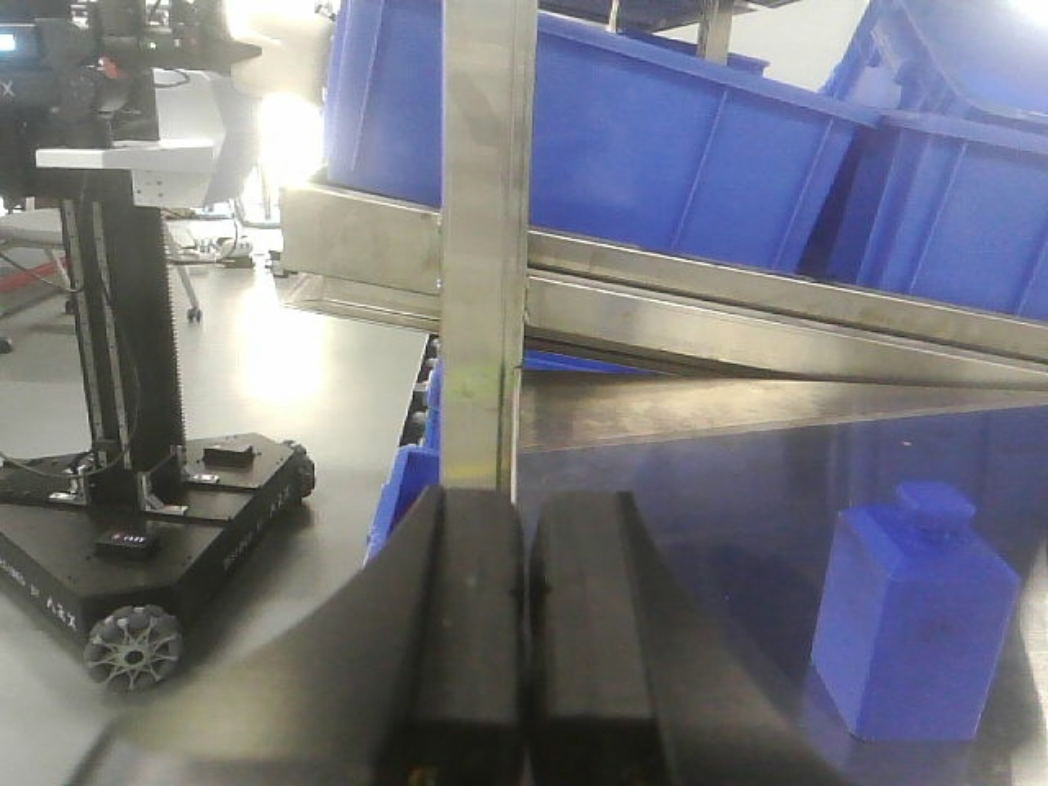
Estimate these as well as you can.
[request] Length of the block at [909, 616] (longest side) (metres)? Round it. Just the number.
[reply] 0.09
